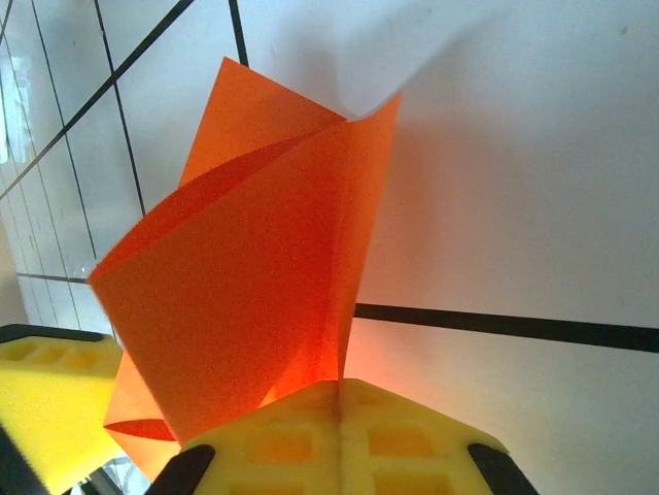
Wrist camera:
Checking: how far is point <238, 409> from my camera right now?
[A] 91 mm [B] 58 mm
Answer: A
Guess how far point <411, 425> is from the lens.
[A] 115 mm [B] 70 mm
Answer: B
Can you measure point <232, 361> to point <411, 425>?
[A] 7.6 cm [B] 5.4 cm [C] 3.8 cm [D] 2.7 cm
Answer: C
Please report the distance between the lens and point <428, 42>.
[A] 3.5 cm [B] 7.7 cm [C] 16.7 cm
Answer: B
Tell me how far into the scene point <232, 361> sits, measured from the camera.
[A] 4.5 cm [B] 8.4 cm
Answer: B
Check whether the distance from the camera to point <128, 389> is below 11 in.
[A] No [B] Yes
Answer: B
